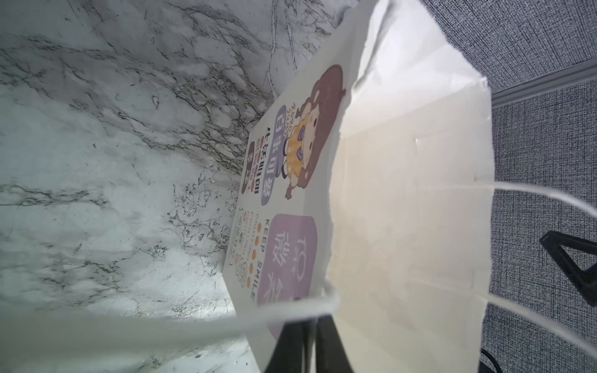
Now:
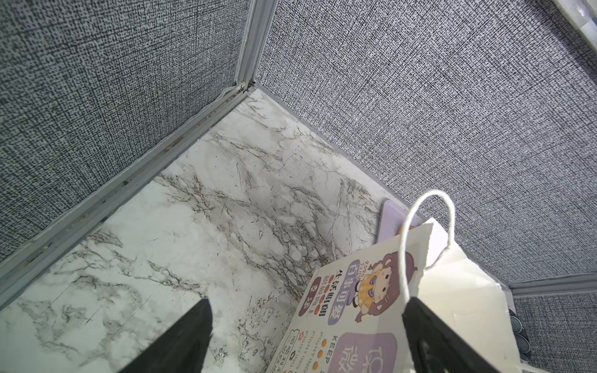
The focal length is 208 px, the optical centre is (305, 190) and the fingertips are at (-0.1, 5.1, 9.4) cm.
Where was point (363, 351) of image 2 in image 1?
[293, 239]
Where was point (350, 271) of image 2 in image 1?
[277, 126]
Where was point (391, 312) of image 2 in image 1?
[315, 182]
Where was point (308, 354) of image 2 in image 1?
[249, 239]
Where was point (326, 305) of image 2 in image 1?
[258, 179]
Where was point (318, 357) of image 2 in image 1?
[255, 244]
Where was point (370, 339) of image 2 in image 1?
[298, 223]
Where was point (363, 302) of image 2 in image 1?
[292, 169]
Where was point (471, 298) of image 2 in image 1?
[442, 111]
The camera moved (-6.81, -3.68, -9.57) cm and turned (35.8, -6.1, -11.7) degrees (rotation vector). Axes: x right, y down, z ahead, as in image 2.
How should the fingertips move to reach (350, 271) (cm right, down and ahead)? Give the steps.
Same point in image 1: (277, 126)
Lens distortion: small
Corrected for the turn = (277, 126) rotated by (-35.8, 6.1, 11.7) degrees = (300, 257)
Shift in x = 300 − 350 = -50 px
Pixels from centre = 300 − 305 = -5 px
Depth = (focal length × move right − pixels from centre × move ahead) / shift = (208 × (-6.81) − (-5) × (-9.57)) / (-50) = (-1416.48 − 47.85) / (-50) = -1464.33 / (-50) = 29.3 cm
Right of the camera ≈ 6.3 cm
Down from the camera ≈ 10.8 cm
From the fingertips = (right, down, depth) − fingertips = (6.3, 10.8, 29.3) − (-0.1, 5.1, 9.4) = (6.4, 5.7, 19.9) cm
Would the fingertips close on that exact spot? no
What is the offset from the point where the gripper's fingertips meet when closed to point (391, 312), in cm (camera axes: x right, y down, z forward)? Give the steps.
Same point in image 1: (315, 182)
Lens distortion: small
Corrected for the turn = (315, 182) rotated by (-35.8, 6.1, 11.7) degrees = (328, 334)
Shift in x = 328 − 391 = -63 px
Pixels from centre = 328 − 305 = 23 px
Depth = (focal length × move right − pixels from centre × move ahead) / shift = (208 × (-6.81) − 23 × (-9.57)) / (-63) = (-1416.48 − (-220.11)) / (-63) = -1196.37 / (-63) = 19.0 cm
Right of the camera ≈ 7.9 cm
Down from the camera ≈ 10.4 cm
From the fingertips = (right, down, depth) − fingertips = (7.9, 10.4, 19.0) − (-0.1, 5.1, 9.4) = (8.0, 5.3, 9.6) cm
Would the fingertips close on that exact spot? no
